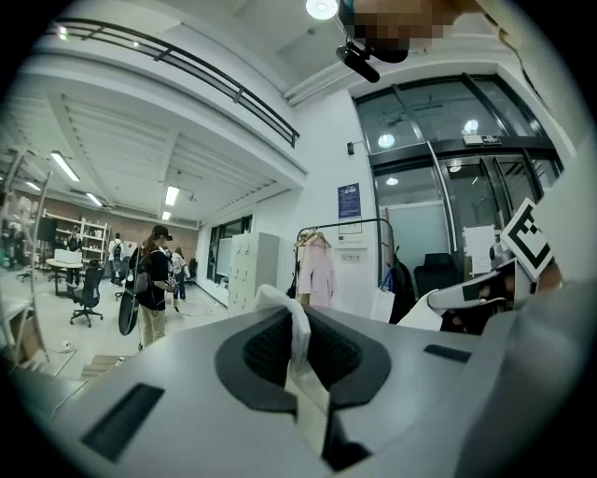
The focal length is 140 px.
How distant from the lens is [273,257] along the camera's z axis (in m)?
2.396

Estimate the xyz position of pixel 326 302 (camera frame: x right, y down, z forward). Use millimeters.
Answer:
(350, 770, 1505)

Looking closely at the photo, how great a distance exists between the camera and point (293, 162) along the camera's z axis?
2145 mm

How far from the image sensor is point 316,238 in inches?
58.48

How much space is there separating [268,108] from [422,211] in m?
3.024

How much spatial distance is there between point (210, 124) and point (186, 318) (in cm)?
339.0

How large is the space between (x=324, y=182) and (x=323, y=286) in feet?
5.071

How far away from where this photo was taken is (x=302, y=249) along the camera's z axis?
1516mm

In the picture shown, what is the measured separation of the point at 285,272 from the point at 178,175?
2.860m

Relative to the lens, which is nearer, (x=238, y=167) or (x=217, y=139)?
(x=217, y=139)

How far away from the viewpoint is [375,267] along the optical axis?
1.528 m

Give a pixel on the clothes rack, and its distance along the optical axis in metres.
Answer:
(345,221), 1.801 metres

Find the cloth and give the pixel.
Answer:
[297,344]

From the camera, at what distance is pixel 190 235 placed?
5.093 metres

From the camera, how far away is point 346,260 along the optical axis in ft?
5.769

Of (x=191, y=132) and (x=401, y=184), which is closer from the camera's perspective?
(x=191, y=132)

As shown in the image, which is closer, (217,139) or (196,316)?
(217,139)

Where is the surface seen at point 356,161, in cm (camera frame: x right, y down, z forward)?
(87.8, -107.1, 182.8)

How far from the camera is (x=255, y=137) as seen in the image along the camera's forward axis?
1588 mm
